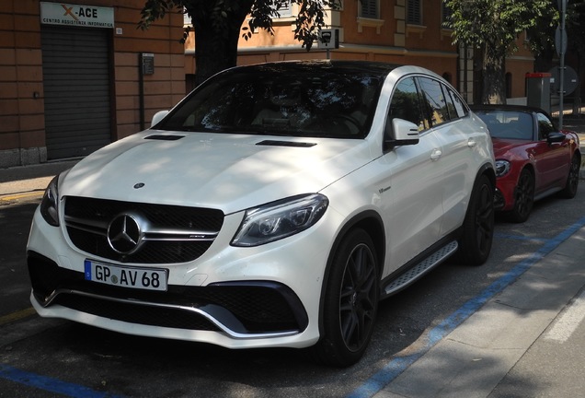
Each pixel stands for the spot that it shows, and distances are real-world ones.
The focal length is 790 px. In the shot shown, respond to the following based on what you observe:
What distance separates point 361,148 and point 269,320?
4.36 ft

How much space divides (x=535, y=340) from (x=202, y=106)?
2.79m

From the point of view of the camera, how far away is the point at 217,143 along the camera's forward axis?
16.2 ft

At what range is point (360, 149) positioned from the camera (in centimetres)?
482

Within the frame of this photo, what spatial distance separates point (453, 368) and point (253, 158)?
166 cm

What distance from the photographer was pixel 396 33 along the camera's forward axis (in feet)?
83.8

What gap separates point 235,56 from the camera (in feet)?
32.4

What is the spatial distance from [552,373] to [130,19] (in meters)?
14.2

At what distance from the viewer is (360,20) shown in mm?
23219

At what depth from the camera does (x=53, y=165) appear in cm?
1475

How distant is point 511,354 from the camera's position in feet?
15.9

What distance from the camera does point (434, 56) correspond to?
2805 centimetres

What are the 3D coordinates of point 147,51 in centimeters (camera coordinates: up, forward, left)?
(324, 1739, 318)

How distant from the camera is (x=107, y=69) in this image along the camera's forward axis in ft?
54.7

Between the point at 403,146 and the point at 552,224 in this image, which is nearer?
the point at 403,146

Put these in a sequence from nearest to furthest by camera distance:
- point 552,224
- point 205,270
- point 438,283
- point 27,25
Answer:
1. point 205,270
2. point 438,283
3. point 552,224
4. point 27,25

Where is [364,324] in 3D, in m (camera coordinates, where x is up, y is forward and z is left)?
(-0.74, 4.64, -0.42)

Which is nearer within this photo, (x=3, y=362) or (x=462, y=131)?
(x=3, y=362)

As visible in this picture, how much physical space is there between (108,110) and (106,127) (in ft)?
1.22

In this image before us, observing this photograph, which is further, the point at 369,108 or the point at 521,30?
the point at 521,30

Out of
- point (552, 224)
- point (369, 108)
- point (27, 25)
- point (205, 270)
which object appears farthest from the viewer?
point (27, 25)

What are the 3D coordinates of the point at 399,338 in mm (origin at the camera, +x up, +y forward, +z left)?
(-891, 5062, -685)

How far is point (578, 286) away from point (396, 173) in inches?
92.1
